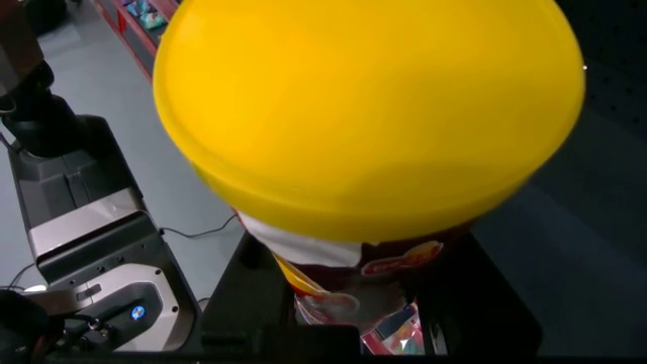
Does the spot at pixel [567, 256] lie farther from the camera than the spot at pixel [45, 154]? Write 1 for yes and 0 for no. 0
distance from camera to the spot at pixel [629, 329]? [centimetres] 25.8cm.
Distance from camera to the spot at pixel [524, 234]: does it exceed 45cm? Write 1 for yes and 0 for no. 0
